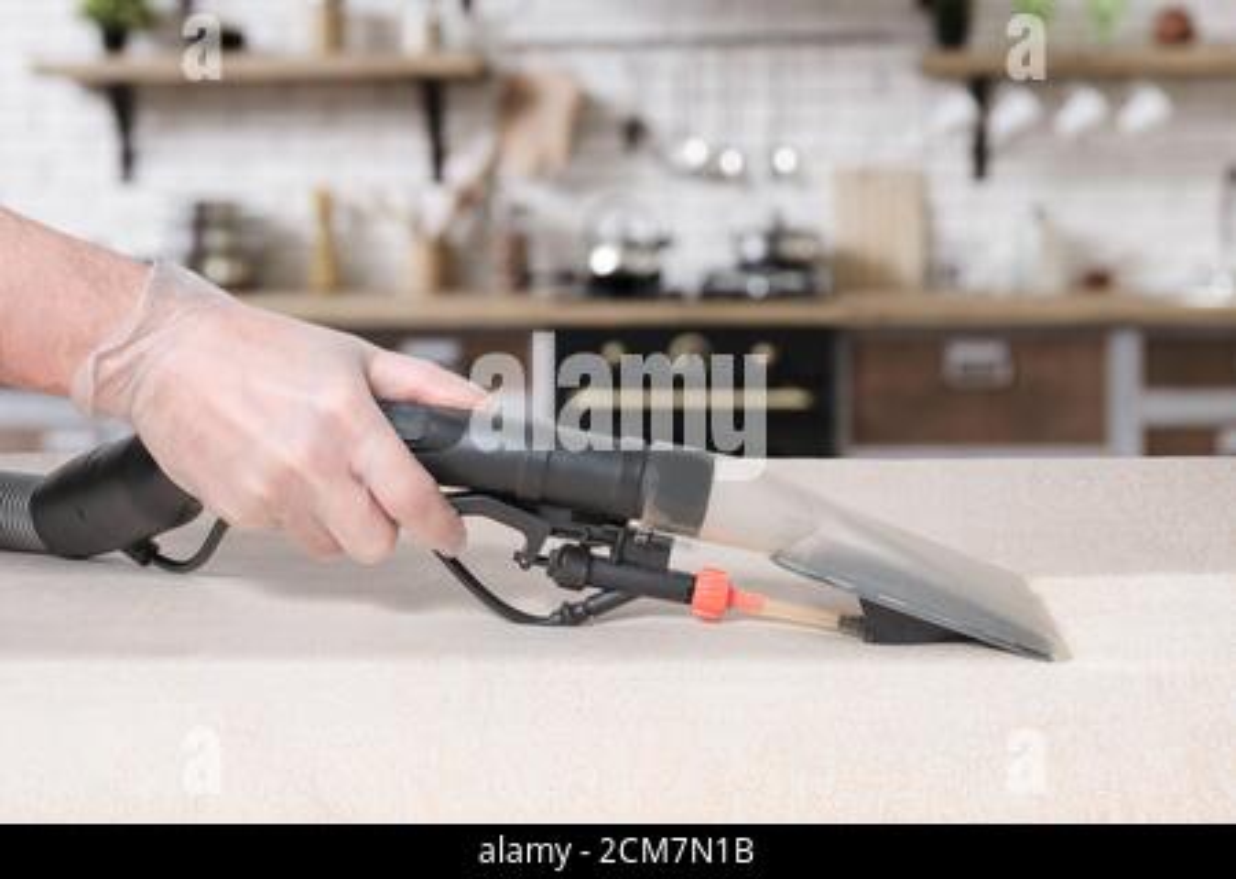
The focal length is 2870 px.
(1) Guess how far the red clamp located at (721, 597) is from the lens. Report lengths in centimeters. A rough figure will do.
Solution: About 113 centimeters
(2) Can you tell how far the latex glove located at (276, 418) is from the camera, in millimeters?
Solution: About 1148 millimeters
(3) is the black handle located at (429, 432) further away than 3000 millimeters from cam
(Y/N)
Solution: N
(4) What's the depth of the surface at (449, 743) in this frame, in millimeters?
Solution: About 1041 millimeters
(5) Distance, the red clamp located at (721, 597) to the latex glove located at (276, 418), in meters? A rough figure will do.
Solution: About 0.19 meters
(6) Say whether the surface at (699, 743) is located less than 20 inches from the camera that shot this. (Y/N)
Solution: N
